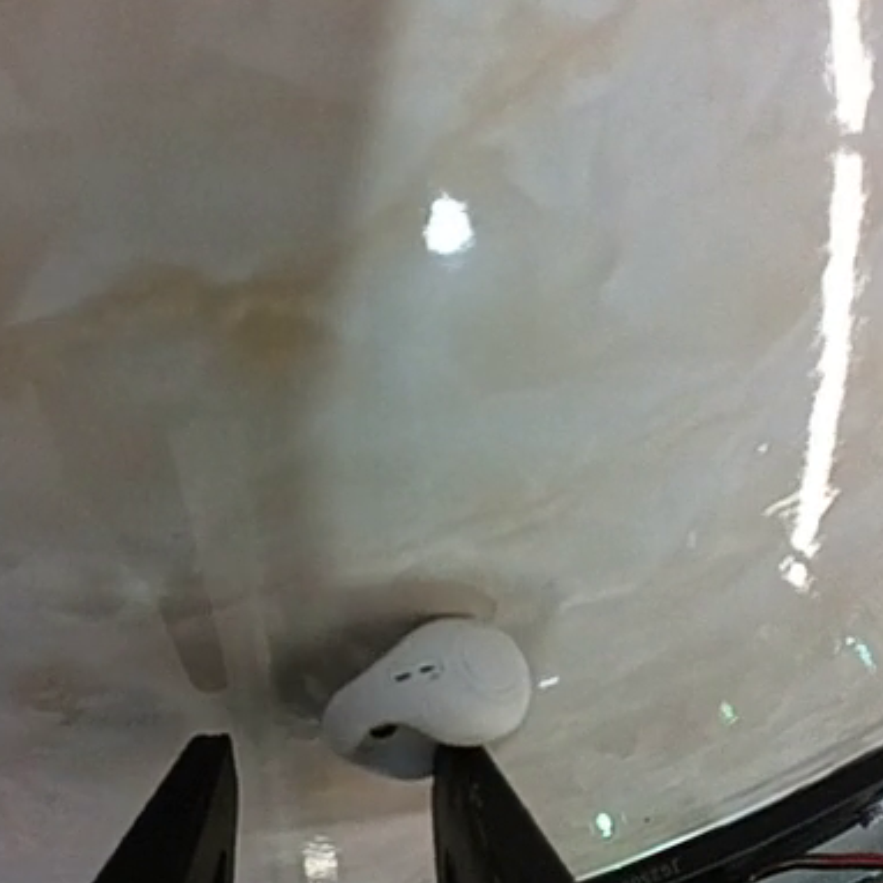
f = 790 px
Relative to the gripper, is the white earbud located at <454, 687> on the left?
Nope
